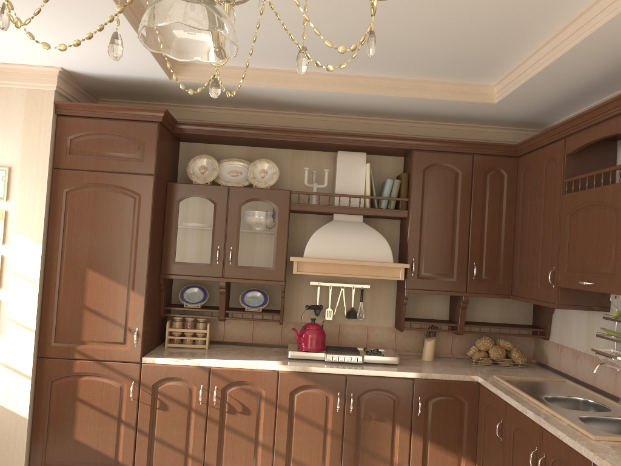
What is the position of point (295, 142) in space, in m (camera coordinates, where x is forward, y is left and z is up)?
(3.60, 0.10, 0.60)

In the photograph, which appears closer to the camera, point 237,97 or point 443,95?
point 443,95

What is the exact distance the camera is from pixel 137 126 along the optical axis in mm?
3212

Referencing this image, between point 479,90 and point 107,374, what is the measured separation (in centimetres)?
280

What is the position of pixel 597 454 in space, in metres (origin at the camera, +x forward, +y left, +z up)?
(1.98, -1.06, -0.82)

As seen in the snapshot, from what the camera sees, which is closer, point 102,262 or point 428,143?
point 102,262

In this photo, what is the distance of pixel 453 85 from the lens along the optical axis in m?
3.28

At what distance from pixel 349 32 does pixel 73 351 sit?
2362 millimetres

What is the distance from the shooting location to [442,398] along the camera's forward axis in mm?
3218

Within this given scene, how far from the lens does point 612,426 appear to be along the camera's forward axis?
2499mm

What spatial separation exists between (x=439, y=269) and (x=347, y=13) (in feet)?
5.91

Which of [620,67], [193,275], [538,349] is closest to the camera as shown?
[620,67]

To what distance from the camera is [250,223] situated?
11.6 ft

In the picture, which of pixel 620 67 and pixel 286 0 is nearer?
pixel 286 0

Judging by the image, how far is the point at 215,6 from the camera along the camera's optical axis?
1.70ft

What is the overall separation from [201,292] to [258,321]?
1.48ft

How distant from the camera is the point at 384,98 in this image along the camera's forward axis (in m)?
3.35

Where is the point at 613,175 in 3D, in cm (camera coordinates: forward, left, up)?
(299, -168, 32)

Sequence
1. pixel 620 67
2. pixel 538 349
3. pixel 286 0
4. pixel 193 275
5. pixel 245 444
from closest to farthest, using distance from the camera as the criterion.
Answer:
pixel 286 0
pixel 620 67
pixel 245 444
pixel 193 275
pixel 538 349

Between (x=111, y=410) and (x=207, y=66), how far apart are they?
2.11 m

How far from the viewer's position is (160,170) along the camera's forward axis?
332cm

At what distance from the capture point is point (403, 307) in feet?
11.7

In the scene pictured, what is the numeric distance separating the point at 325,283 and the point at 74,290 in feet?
5.33
